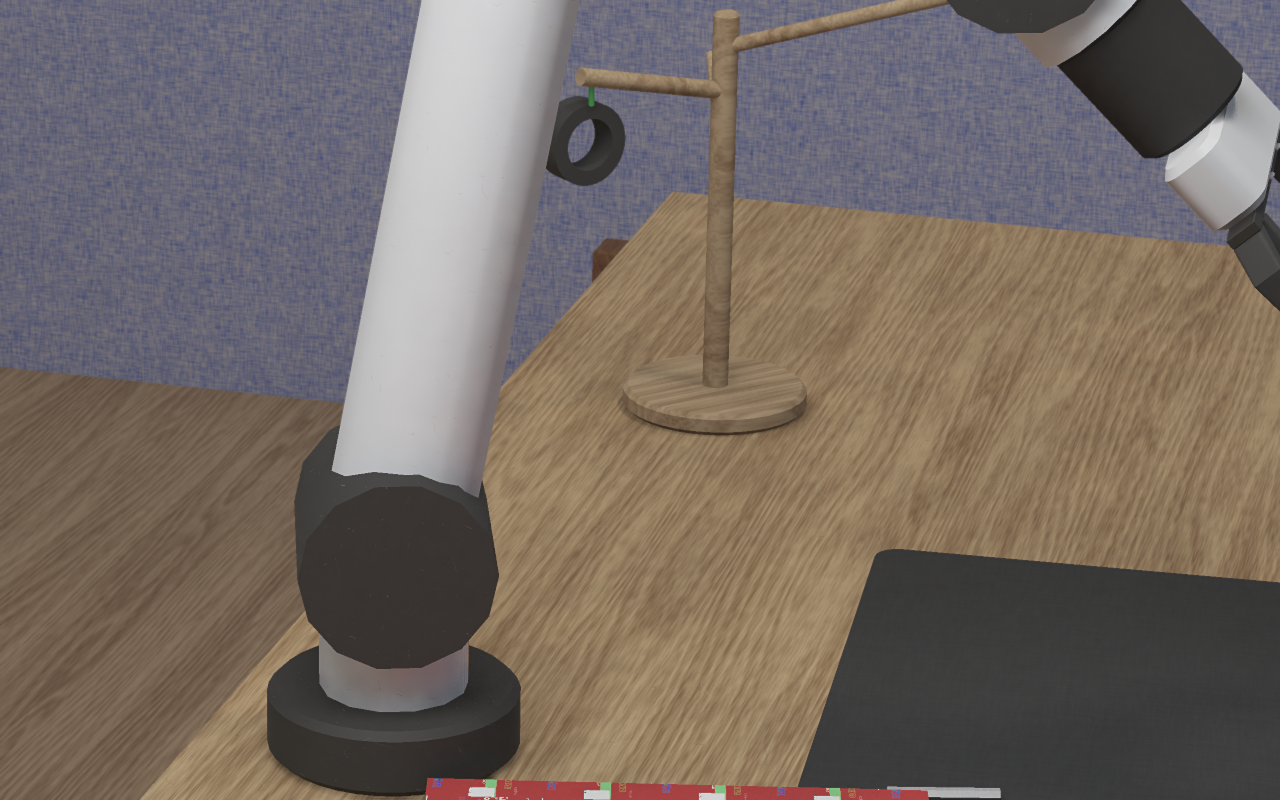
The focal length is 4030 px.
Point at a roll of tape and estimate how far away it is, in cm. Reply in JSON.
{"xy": [602, 146], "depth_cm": 242.0}
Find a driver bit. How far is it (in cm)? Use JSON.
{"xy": [957, 793], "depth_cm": 198.6}
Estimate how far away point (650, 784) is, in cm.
196.4
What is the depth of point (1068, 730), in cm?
207.0
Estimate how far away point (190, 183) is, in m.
5.15
